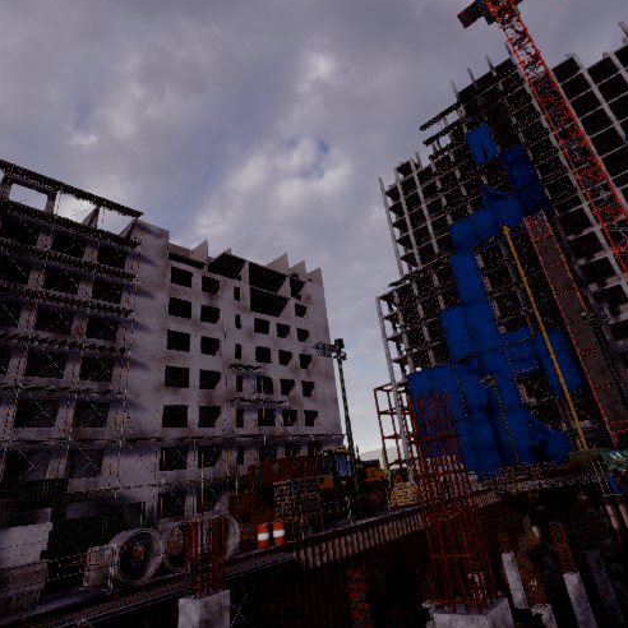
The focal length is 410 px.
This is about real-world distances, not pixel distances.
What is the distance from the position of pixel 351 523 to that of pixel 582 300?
1664 inches

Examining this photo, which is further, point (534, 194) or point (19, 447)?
point (534, 194)

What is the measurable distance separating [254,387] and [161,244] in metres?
20.6

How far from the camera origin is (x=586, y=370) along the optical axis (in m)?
47.0

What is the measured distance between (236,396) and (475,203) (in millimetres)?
52196

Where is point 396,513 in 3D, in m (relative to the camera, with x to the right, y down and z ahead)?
(5.31, 12.46, 26.70)

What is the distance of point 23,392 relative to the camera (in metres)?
35.4

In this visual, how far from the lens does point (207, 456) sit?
161 feet

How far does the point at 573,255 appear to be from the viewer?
52367mm

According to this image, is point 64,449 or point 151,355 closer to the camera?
point 64,449

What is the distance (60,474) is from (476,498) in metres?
34.0

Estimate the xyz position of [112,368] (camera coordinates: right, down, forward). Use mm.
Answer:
(-19093, 4969, 41479)

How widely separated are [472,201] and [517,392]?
3460 centimetres

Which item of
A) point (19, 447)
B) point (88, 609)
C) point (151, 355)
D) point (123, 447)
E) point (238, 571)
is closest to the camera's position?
point (88, 609)

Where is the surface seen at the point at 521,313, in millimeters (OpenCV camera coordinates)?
(29416, -197, 55827)

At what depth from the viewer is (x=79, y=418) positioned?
149 feet

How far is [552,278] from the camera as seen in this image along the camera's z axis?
5128 cm

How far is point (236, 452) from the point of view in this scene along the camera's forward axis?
47.9 meters

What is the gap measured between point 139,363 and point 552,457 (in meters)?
48.2

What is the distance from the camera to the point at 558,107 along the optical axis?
46.5 meters

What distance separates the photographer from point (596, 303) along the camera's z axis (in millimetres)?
53140

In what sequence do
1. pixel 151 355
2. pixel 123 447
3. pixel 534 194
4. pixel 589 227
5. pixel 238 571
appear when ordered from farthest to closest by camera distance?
pixel 534 194 → pixel 589 227 → pixel 151 355 → pixel 123 447 → pixel 238 571

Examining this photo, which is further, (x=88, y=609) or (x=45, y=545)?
(x=45, y=545)
